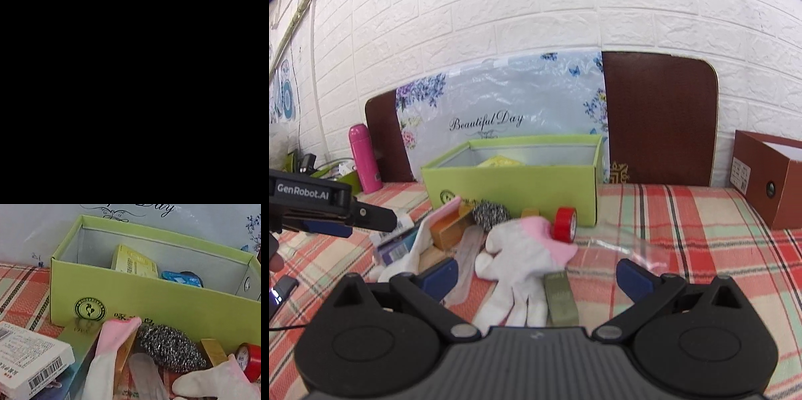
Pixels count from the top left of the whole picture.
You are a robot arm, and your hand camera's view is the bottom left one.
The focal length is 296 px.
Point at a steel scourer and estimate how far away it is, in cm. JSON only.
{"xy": [170, 347], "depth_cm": 31.1}
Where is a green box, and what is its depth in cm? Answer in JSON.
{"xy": [168, 301], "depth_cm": 31.7}
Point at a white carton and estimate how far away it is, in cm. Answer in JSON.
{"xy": [18, 361], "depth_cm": 23.8}
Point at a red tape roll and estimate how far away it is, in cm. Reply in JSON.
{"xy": [251, 357], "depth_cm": 31.9}
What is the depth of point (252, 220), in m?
0.410
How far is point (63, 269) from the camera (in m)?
0.298
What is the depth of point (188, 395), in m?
0.294
